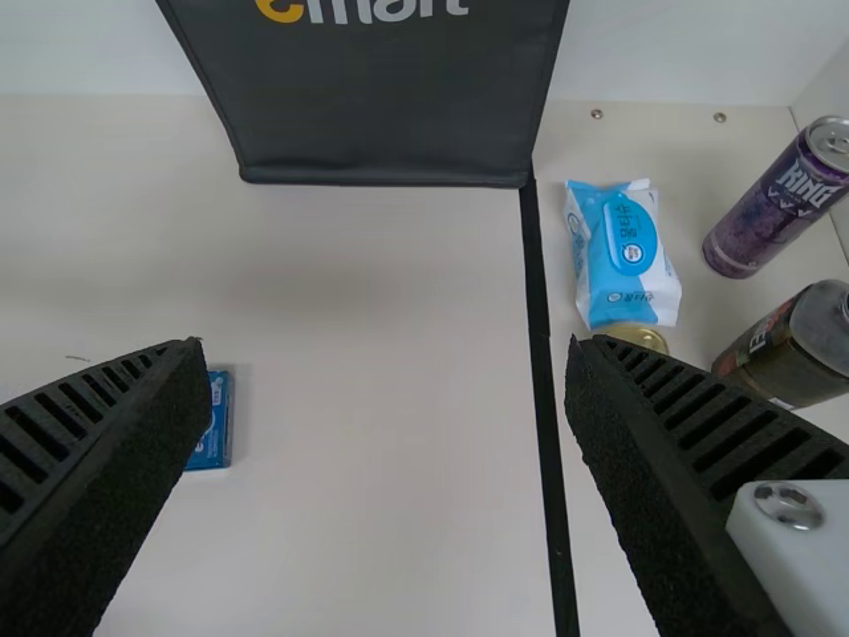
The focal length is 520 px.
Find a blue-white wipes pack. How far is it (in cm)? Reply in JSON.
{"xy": [629, 284], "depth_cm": 44.5}
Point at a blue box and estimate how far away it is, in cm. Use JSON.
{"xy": [210, 454], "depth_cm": 40.5}
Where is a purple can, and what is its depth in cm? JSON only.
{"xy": [805, 179], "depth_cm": 38.1}
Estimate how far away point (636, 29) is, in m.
0.521
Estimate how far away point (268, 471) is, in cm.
42.0
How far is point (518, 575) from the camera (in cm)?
39.1
